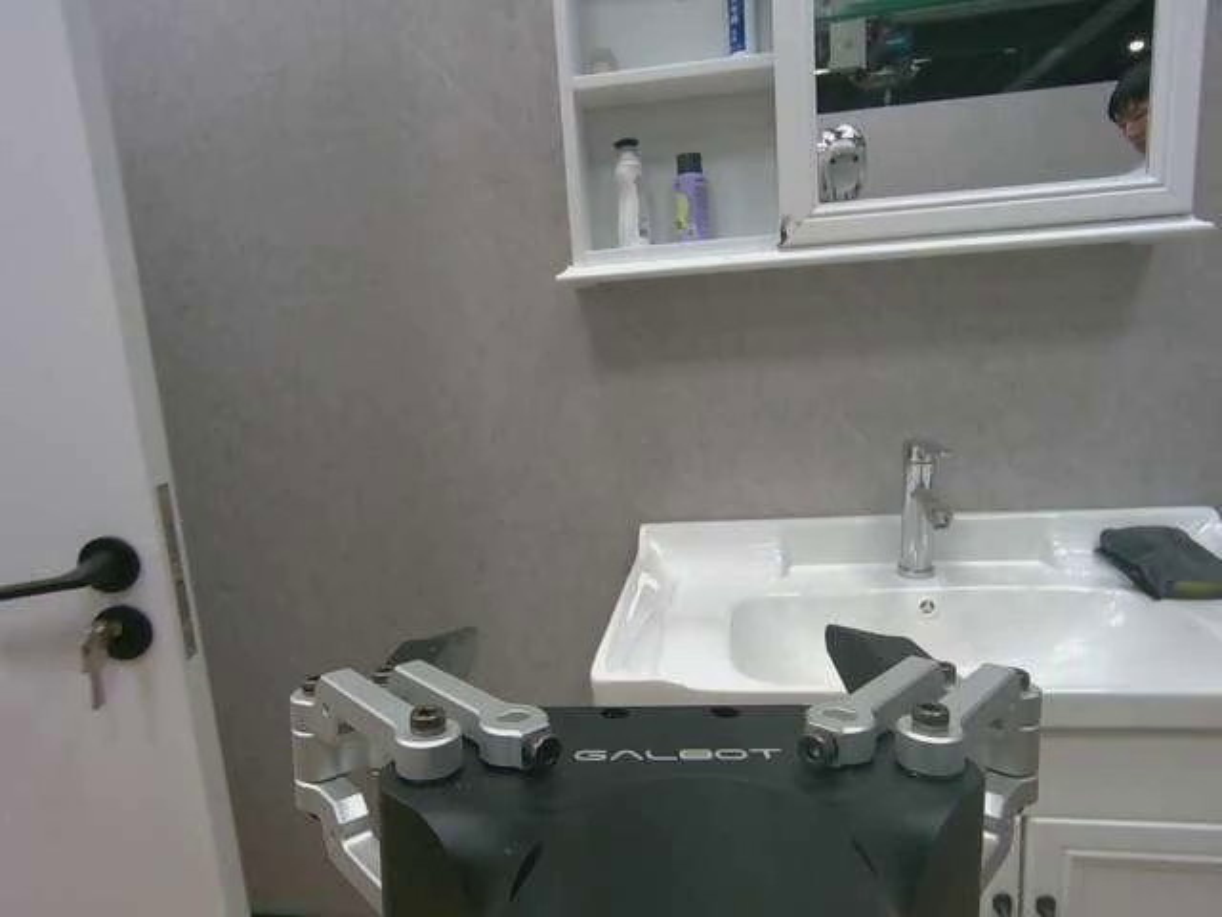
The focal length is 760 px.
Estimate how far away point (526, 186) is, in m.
1.043
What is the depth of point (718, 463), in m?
1.084
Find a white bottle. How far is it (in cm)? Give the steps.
Location: (634, 209)
Endpoints: (630, 138), (634, 245)
Apparent size = √((634 - 630)² + (245 - 138)²) = 107 px
Real size ≈ 13.8 cm
Depth = focal length × real size / apparent size = 760 × 13.8 / 107 = 98.0 cm
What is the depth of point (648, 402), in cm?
107.9
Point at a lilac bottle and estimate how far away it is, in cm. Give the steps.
Location: (694, 220)
Endpoints: (687, 153), (694, 239)
Apparent size = √((694 - 687)² + (239 - 153)²) = 86 px
Real size ≈ 11.0 cm
Depth = focal length × real size / apparent size = 760 × 11.0 / 86 = 97.2 cm
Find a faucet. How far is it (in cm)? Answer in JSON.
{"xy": [927, 514], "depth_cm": 94.8}
